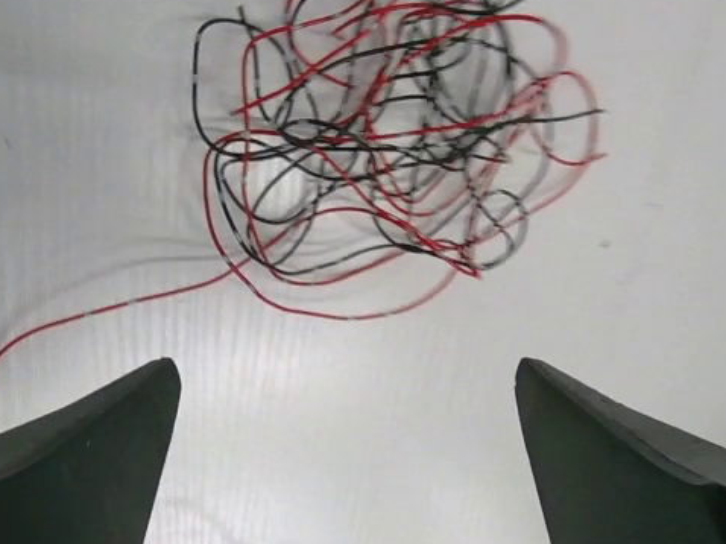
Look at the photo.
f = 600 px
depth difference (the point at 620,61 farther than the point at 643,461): 190 millimetres
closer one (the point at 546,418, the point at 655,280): the point at 546,418
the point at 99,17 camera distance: 186 millimetres
